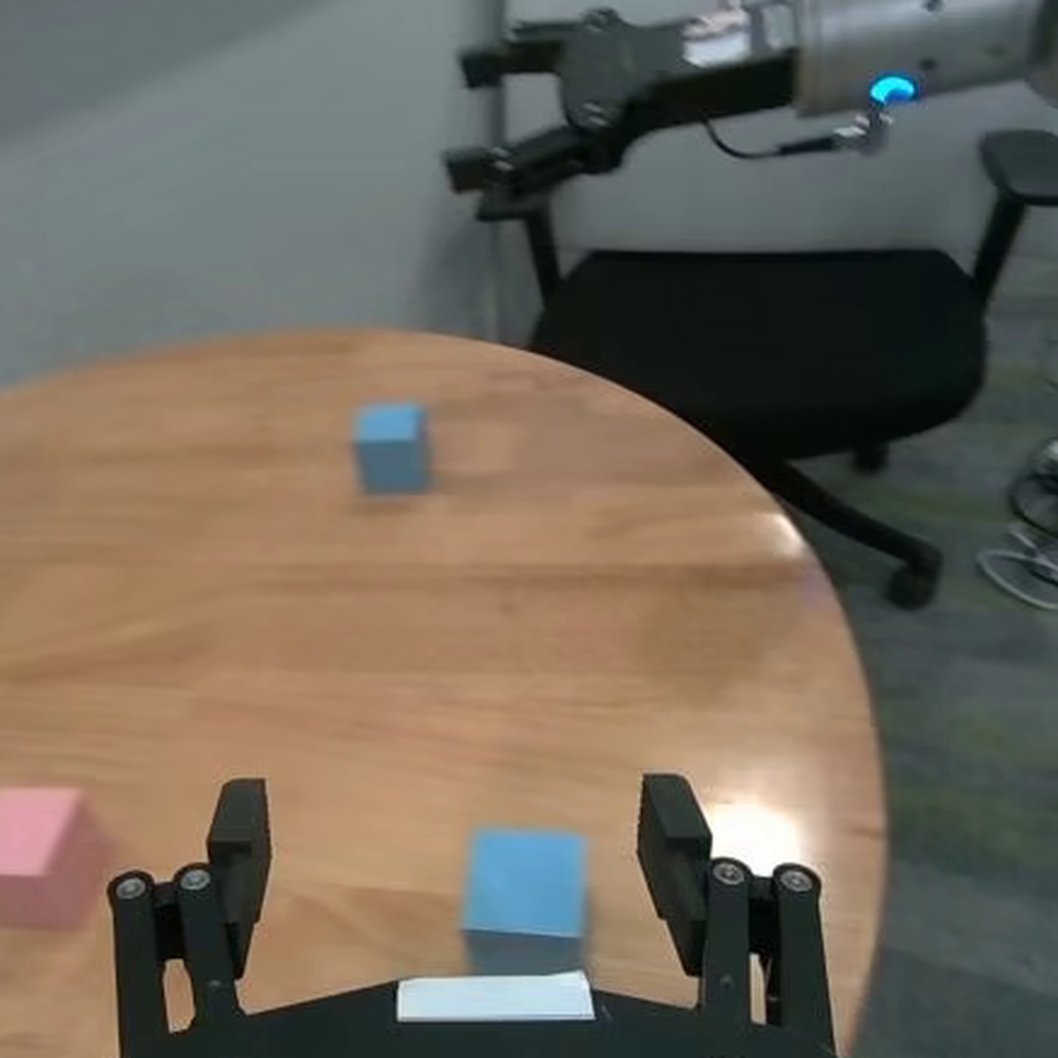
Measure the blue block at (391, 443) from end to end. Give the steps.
Real size ≈ 4.1 cm
Endpoints: (391, 404), (391, 493)
Size in pixels = 493 - 404 = 89 px
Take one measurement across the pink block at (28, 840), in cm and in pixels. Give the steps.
Real size ≈ 4.0 cm
Endpoints: (28, 788), (28, 926)
Size in pixels = 926 - 788 = 138 px
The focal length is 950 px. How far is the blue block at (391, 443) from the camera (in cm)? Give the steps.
Depth = focal length * real size / size in pixels = 950 * 4.1 / 89 = 43.8 cm
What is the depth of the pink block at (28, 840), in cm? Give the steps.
Depth = focal length * real size / size in pixels = 950 * 4.0 / 138 = 27.5 cm
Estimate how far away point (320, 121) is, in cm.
100.0
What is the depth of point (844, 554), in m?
1.446
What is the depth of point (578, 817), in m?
0.286
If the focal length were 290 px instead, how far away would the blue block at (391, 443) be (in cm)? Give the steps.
Depth = focal length * real size / size in pixels = 290 * 4.1 / 89 = 13.4 cm
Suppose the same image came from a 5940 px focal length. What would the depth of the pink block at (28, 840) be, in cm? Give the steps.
Depth = focal length * real size / size in pixels = 5940 * 4.0 / 138 = 172.2 cm
